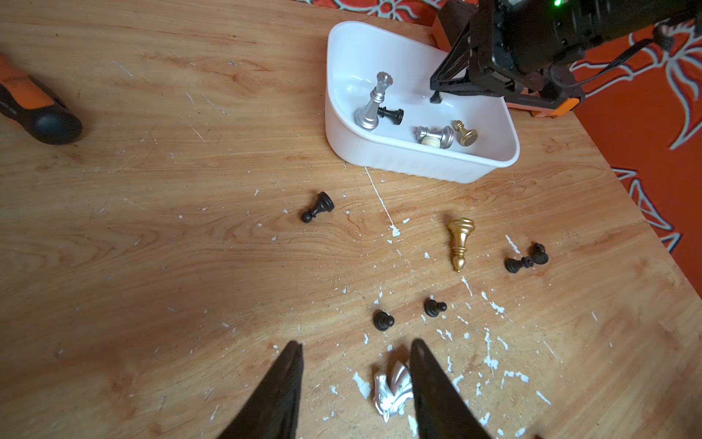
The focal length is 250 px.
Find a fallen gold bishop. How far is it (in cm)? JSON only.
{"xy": [460, 243], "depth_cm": 28.2}
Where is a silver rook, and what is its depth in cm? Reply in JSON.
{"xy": [435, 134], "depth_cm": 33.0}
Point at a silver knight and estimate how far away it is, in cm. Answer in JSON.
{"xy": [388, 400], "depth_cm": 19.9}
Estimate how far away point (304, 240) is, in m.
0.238
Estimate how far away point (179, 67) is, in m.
0.265
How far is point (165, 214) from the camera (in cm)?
20.7
